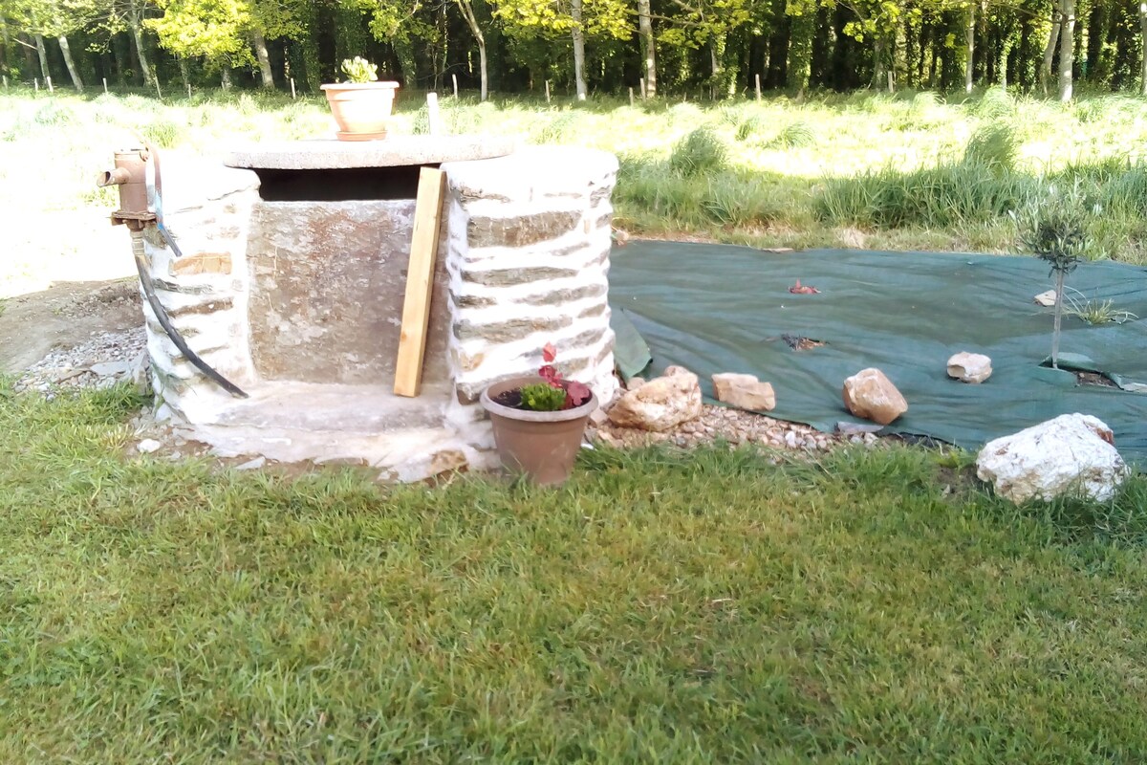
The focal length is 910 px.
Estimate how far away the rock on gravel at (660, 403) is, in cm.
379.5
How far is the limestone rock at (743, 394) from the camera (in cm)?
407.4
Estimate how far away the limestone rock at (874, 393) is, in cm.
389.5
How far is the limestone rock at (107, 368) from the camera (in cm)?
453.5
